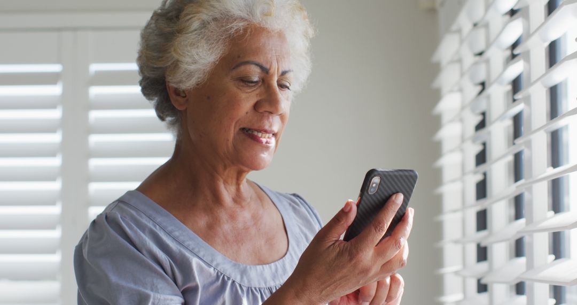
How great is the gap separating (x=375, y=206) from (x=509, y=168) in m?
0.87

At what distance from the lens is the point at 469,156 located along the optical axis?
2.03 m

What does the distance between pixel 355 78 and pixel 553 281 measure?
4.80 feet

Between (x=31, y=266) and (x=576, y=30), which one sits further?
(x=31, y=266)

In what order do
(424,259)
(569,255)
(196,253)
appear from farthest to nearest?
(424,259)
(569,255)
(196,253)

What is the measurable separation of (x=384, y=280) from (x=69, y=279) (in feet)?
5.37

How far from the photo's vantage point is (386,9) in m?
2.46

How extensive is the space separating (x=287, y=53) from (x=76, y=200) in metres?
1.49

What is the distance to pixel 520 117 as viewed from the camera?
6.06 ft

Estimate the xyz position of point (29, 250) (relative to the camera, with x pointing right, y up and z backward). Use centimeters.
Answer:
(-100, -38, -248)

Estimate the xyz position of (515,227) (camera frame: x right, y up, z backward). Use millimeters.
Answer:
(542, -179, -1524)

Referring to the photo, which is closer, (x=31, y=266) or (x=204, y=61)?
(x=204, y=61)

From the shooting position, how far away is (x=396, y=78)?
2453 millimetres

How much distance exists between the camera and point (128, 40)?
2.51m

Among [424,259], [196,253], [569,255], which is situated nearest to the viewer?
[196,253]

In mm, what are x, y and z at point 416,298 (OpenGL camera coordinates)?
(480, -543, -2383)

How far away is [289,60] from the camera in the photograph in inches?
52.3

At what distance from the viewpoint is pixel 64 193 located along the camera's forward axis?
250 cm

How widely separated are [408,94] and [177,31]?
53.2 inches

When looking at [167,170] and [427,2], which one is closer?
[167,170]

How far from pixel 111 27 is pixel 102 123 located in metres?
0.38

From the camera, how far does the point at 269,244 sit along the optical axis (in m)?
1.35

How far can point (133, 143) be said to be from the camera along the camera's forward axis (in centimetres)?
250
